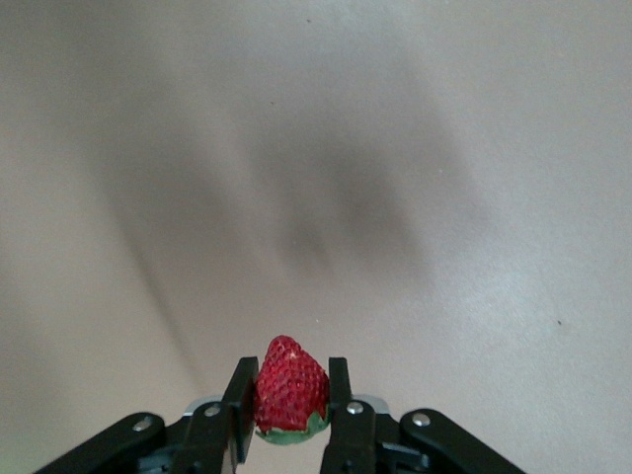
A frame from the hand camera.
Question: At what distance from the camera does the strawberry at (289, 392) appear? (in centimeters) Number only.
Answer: 13.0

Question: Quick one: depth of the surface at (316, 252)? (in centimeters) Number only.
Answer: 25.0

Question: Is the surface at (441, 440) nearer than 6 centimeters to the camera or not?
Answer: No

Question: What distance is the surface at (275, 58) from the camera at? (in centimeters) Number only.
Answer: 24.3

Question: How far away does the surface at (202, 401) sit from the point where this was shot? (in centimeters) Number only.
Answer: 25.8

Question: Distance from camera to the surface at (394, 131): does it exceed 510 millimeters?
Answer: No

